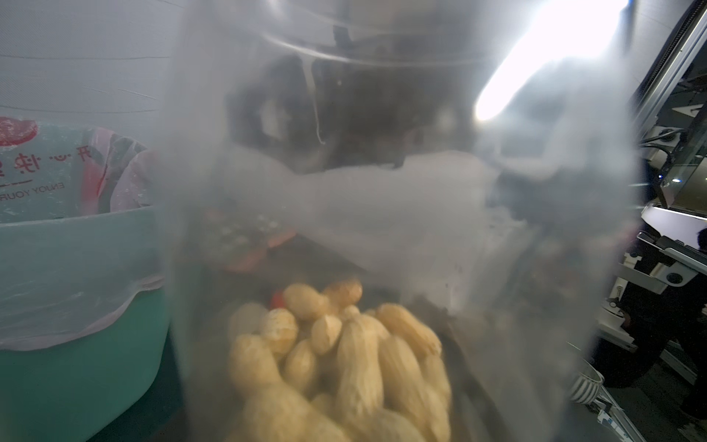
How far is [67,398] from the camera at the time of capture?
0.688ft

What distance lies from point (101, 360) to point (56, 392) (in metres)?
0.029

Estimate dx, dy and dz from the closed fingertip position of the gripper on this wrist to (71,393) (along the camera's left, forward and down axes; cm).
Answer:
(23.6, 11.5, 9.4)

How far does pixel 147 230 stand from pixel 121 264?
1.12 inches

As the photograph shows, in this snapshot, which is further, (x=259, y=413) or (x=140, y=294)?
(x=140, y=294)

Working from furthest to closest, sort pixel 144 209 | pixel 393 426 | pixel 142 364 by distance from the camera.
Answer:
1. pixel 142 364
2. pixel 144 209
3. pixel 393 426

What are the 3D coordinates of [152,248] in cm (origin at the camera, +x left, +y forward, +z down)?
(16.4, 20.7, 2.8)

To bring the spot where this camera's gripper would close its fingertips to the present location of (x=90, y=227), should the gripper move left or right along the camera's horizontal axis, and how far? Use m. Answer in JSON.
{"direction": "left", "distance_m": 0.172}

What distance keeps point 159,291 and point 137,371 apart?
0.326ft

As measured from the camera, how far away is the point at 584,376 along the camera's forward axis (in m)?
0.552

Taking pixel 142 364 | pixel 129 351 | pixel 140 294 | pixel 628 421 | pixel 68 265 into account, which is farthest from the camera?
pixel 628 421

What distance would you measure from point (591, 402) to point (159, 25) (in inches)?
48.99

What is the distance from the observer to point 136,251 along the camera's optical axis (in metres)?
0.195

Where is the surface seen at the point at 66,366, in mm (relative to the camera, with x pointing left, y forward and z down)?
(224, 196, 114)

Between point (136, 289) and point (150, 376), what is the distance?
6.91 inches

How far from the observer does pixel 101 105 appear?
50.9 cm

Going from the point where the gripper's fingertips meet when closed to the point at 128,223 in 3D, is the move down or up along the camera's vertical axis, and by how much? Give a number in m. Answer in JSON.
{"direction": "up", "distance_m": 0.043}

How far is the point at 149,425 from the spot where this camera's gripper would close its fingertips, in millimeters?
344

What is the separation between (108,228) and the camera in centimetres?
17.3

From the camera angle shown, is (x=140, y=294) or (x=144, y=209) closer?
(x=144, y=209)

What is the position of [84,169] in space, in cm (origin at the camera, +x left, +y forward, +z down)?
(30.6, 28.5, -4.7)

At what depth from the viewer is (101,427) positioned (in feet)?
0.854

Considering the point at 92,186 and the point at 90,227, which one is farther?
the point at 92,186

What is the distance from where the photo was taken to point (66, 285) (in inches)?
6.43

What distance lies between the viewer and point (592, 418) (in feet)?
1.780

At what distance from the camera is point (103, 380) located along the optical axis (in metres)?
0.232
